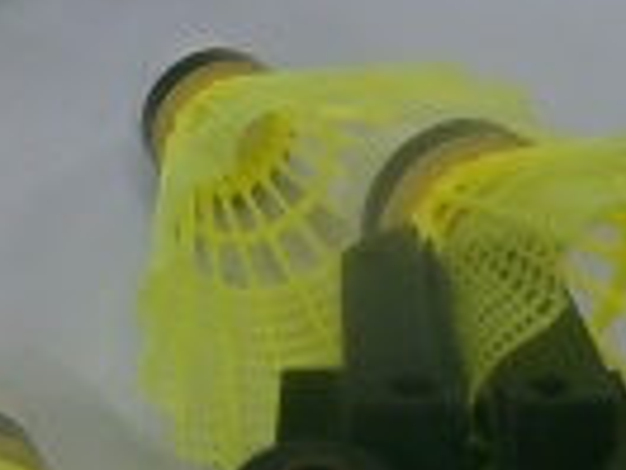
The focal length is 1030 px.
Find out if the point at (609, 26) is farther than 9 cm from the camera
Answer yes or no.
yes
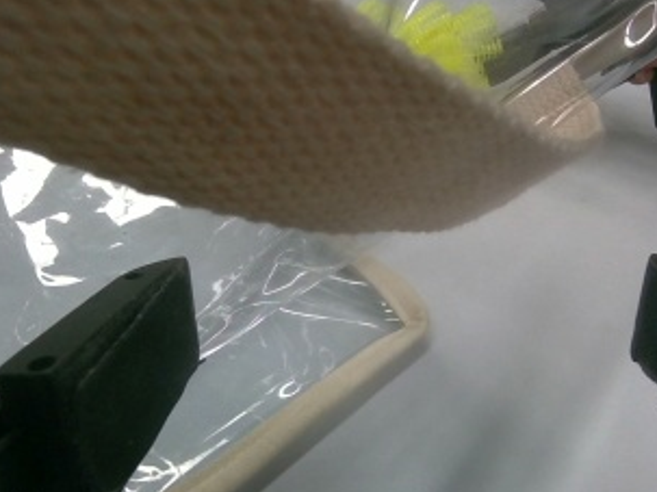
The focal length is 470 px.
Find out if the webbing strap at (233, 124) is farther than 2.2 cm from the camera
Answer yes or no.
yes
